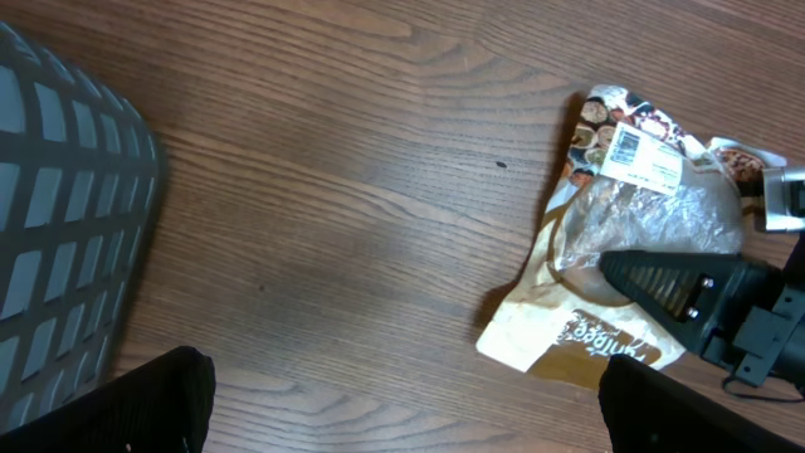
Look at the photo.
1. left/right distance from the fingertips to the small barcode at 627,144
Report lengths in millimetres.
Approximately 158 millimetres to the right.
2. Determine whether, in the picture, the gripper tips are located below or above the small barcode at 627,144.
The gripper tips appear below the small barcode at 627,144 in the picture.
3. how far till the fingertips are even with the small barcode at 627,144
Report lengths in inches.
The small barcode at 627,144 is 8.5 inches ahead.
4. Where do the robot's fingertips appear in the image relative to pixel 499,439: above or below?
In the image, the robot's fingertips are above pixel 499,439.
